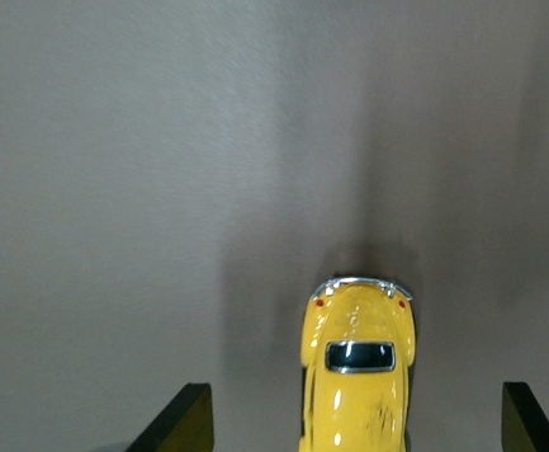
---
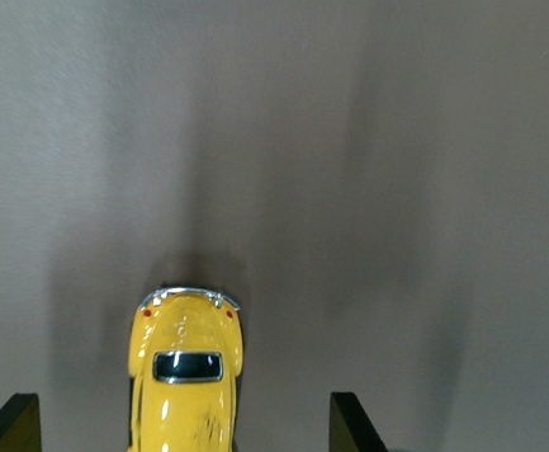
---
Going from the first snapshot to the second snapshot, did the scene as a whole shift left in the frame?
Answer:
yes
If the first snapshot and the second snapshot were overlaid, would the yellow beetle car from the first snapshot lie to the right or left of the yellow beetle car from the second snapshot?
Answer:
right
